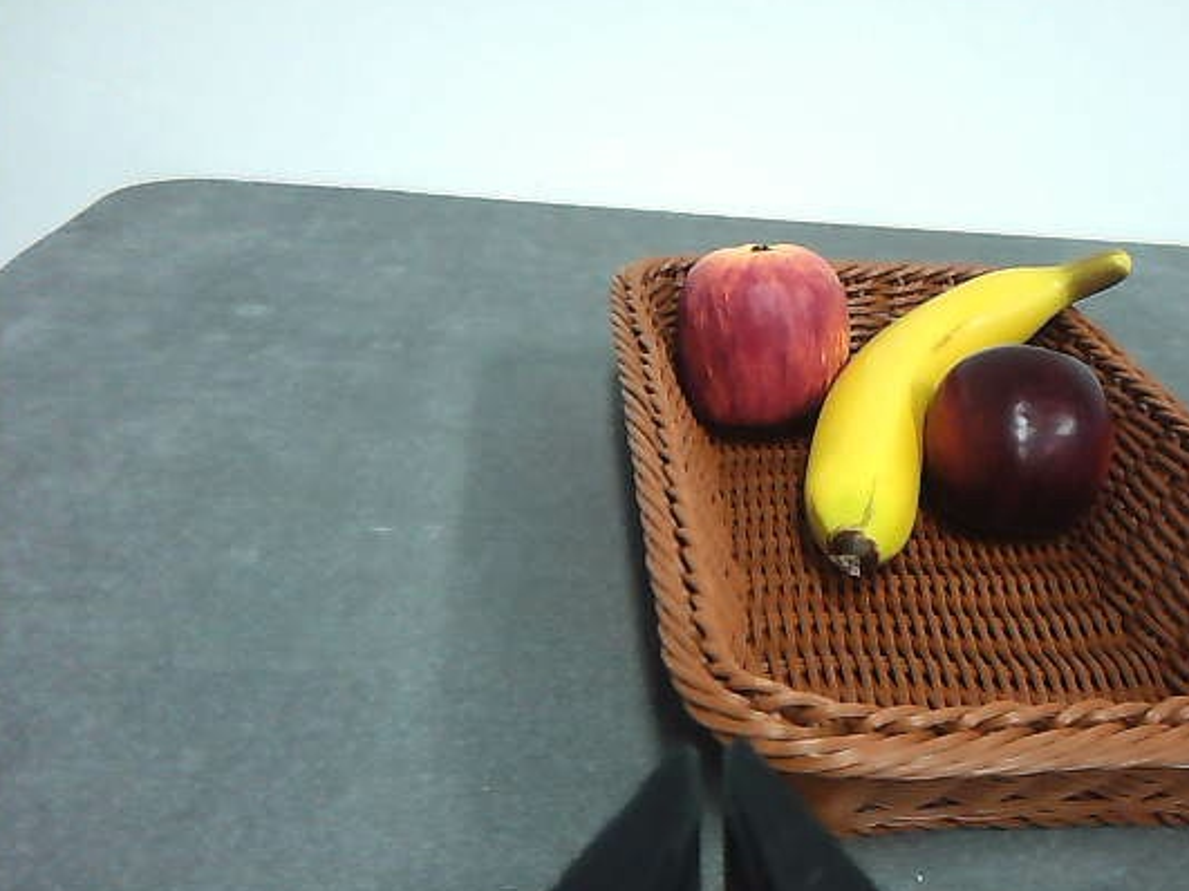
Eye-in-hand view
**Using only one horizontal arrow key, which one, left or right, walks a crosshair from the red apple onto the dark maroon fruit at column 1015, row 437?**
Right.

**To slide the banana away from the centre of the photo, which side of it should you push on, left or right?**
Left.

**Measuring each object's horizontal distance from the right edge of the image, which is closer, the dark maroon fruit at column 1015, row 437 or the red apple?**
The dark maroon fruit.

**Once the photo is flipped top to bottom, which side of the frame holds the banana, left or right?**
Right.

